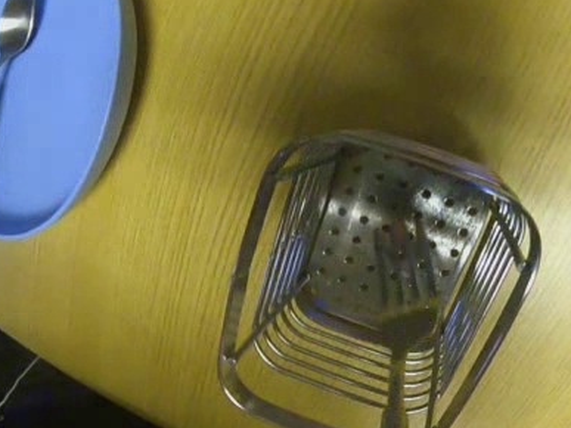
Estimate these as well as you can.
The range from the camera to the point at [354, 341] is 23.6cm.
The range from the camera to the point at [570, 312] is 20.2cm.
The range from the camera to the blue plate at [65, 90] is 26.3cm.
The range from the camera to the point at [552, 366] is 21.0cm.
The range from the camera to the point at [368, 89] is 21.5cm.
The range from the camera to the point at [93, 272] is 29.2cm.
